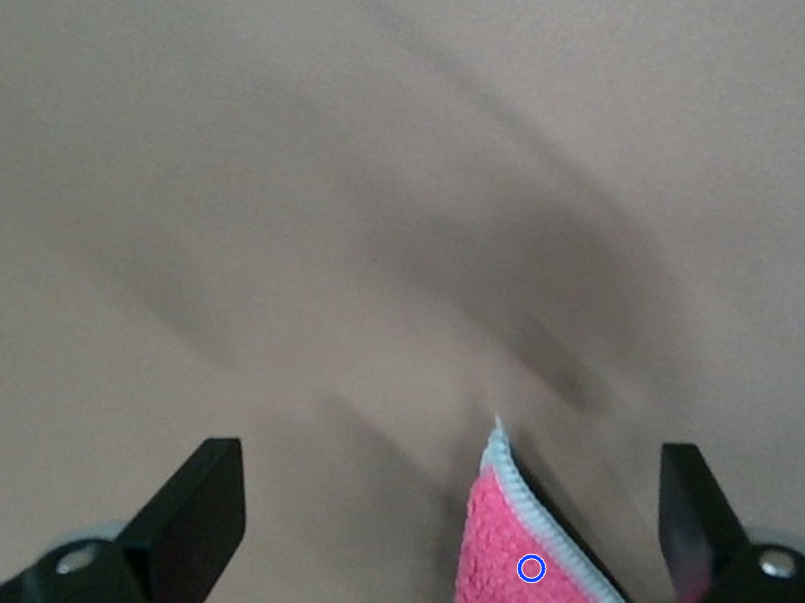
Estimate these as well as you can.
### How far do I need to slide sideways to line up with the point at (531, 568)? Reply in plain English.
It's 1.7 cm to the right.

